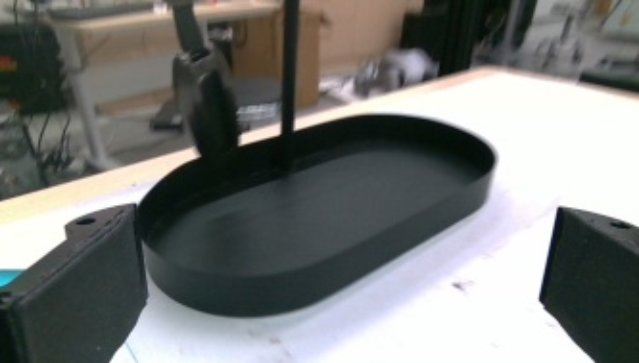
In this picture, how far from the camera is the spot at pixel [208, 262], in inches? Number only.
10.0
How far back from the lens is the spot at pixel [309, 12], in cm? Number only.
214.1
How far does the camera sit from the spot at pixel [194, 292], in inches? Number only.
8.4
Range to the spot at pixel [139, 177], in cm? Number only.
38.9
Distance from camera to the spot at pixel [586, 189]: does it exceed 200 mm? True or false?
True.
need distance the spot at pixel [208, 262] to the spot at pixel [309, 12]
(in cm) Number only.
209.3
